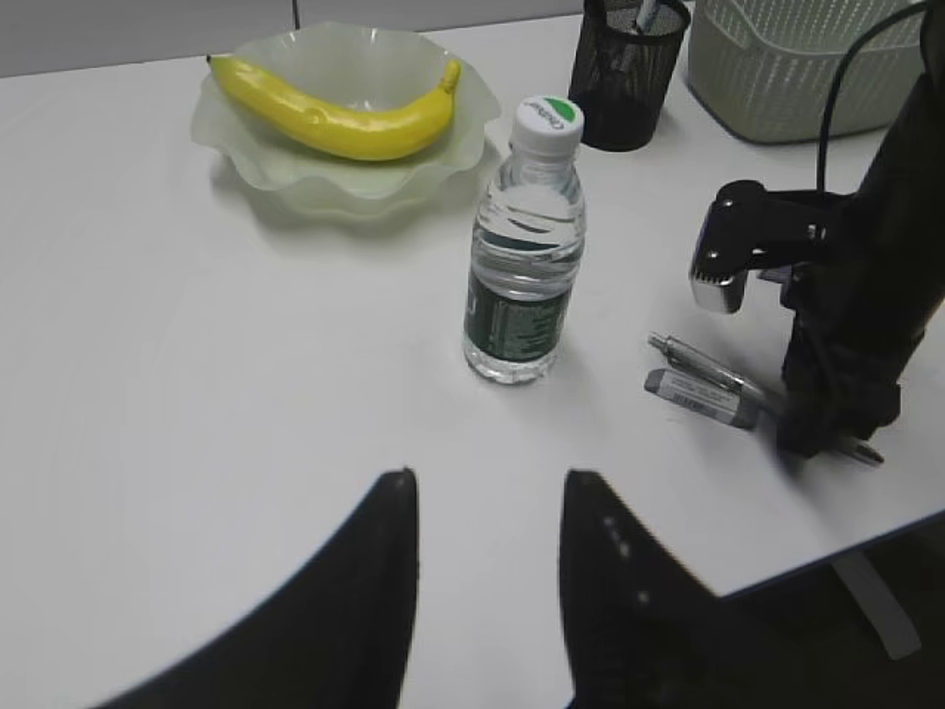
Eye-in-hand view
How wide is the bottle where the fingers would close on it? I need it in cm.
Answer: It measures about 5.5 cm.
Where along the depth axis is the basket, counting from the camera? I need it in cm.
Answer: About 55.3 cm from the camera.
